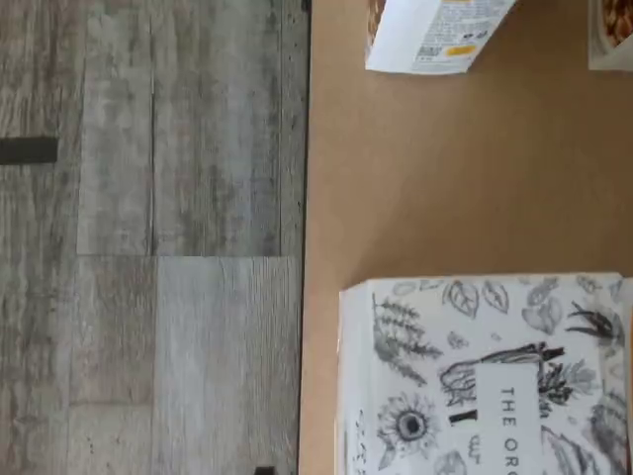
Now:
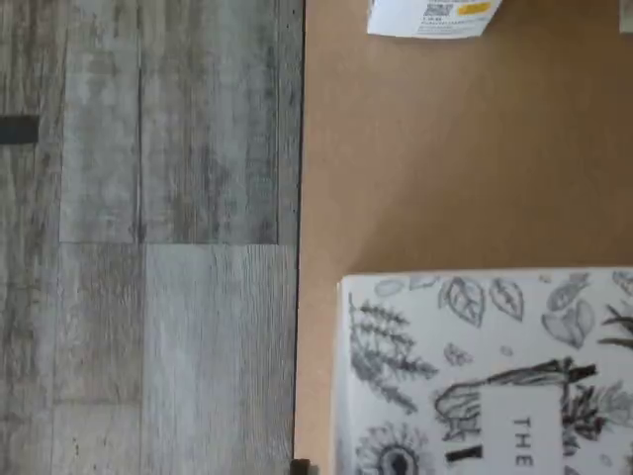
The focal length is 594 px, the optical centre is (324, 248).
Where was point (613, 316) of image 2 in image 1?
[577, 310]
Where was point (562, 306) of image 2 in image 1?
[537, 302]
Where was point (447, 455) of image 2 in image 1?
[450, 418]
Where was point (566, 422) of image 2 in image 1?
[541, 391]
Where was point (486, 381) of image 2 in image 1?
[479, 360]
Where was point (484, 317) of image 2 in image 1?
[477, 311]
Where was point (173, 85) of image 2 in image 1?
[184, 110]
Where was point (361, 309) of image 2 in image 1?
[382, 305]
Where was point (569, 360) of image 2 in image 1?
[543, 344]
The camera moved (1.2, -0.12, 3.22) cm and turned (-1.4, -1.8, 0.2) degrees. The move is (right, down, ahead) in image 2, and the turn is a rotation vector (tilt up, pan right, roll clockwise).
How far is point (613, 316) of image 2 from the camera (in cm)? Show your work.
Same point in image 1: (577, 310)
Lens distortion: small
Without the rotation = (577, 310) rotated by (1.4, 1.8, -0.2) degrees = (599, 295)
Shift in y = 295 - 316 = -21 px
Pixels from centre = 295 - 248 = 47 px
Depth = (focal length * move down - pixels from centre * move ahead) / shift = (594 * (-0.12) - 47 * 3.22) / (-21) = (-71.28 - 151.34) / (-21) = -222.62 / (-21) = 10.6 cm
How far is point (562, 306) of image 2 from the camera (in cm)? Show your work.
Same point in image 1: (537, 302)
Lens distortion: small
Without the rotation = (537, 302) rotated by (1.4, 1.8, -0.2) degrees = (558, 287)
Shift in y = 287 - 306 = -19 px
Pixels from centre = 287 - 248 = 39 px
Depth = (focal length * move down - pixels from centre * move ahead) / shift = (594 * (-0.12) - 39 * 3.22) / (-19) = (-71.28 - 125.58) / (-19) = -196.86 / (-19) = 10.4 cm
